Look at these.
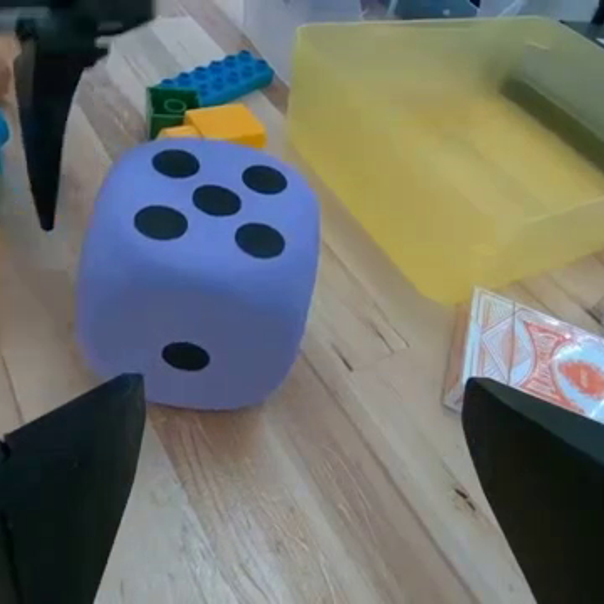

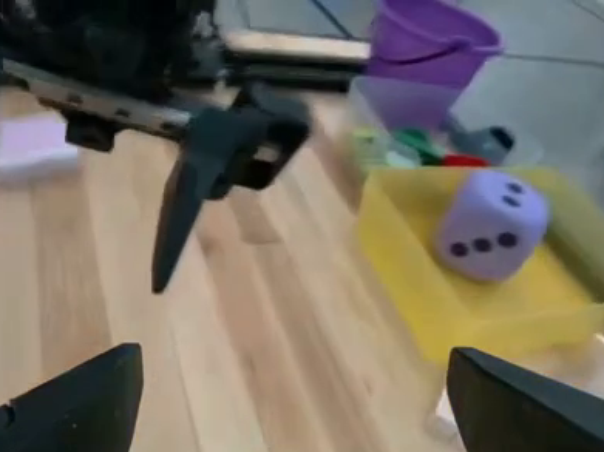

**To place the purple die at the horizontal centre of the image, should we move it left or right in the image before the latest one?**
Right

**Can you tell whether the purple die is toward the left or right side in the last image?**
Right

